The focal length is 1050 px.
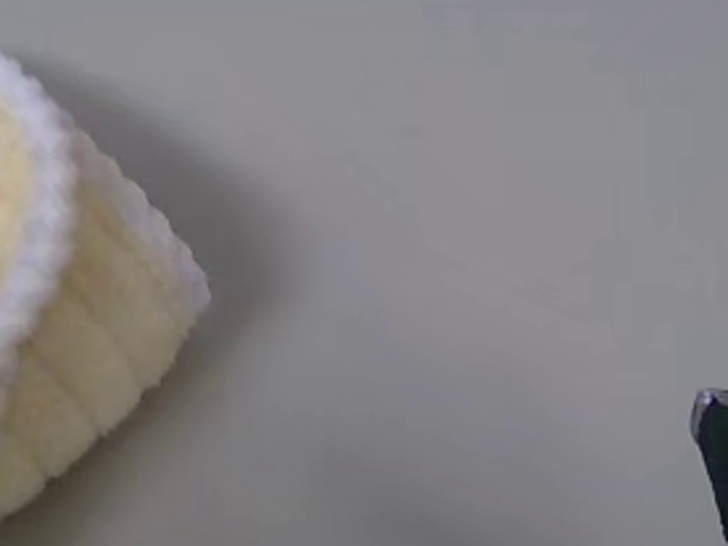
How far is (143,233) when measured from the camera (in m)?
0.200

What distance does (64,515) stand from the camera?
17.2 centimetres

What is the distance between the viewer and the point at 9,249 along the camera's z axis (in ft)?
0.603

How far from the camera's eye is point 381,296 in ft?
0.681

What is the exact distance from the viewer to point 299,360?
0.195 m

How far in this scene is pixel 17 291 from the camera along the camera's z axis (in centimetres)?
17.3

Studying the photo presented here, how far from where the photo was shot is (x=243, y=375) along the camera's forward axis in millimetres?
193

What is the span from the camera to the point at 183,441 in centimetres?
18.2

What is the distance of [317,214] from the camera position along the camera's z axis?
22.7 centimetres
